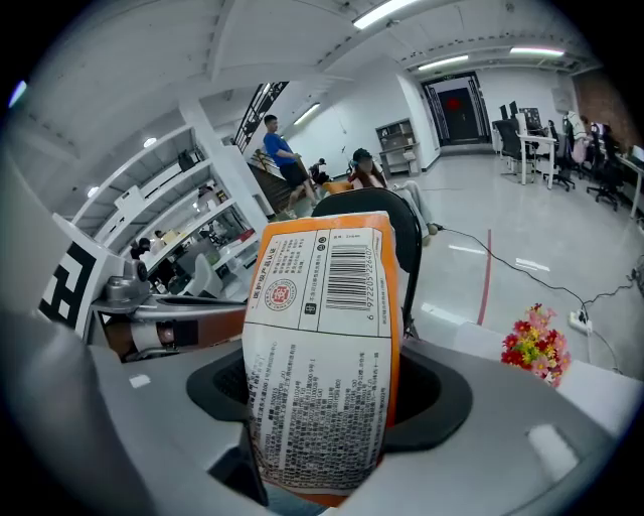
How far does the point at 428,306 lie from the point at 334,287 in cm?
101.0

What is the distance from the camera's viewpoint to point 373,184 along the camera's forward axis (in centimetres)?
139.3

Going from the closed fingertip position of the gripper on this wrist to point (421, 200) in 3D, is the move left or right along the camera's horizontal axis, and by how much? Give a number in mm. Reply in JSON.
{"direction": "right", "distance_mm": 886}

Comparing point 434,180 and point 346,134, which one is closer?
point 434,180

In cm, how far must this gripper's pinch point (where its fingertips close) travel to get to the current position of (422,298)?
101.5

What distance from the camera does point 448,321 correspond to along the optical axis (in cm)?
67.7

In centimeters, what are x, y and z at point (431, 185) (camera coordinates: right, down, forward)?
(185.8, -131.4, 211.4)

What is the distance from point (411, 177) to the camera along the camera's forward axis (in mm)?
2783

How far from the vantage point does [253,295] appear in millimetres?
83

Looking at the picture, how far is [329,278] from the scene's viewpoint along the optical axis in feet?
0.253

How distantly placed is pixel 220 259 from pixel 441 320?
1768 millimetres

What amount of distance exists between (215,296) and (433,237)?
185.0 cm

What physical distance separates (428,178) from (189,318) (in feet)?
11.751

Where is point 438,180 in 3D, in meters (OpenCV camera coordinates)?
(2.082, -1.473, 2.152)

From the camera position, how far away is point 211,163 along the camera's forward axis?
3.456 ft

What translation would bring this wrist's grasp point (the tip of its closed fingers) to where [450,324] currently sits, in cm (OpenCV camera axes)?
(71.6, 28.7, 55.7)

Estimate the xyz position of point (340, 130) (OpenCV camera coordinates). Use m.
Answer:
(0.508, -3.711, 3.464)

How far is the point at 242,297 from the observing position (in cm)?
152.9

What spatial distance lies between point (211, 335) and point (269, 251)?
0.272ft

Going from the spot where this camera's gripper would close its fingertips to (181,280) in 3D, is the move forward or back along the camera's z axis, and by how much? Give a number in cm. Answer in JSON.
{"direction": "forward", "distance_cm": 101.5}

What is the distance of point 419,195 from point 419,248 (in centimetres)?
120.7

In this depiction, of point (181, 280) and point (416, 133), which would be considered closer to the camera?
point (181, 280)

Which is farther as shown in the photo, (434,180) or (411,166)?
(411,166)

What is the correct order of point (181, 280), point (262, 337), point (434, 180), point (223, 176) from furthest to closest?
1. point (434, 180)
2. point (223, 176)
3. point (181, 280)
4. point (262, 337)

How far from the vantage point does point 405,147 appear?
2.612m

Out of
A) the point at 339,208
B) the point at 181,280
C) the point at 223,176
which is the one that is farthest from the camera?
the point at 223,176

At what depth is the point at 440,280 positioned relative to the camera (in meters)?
0.892
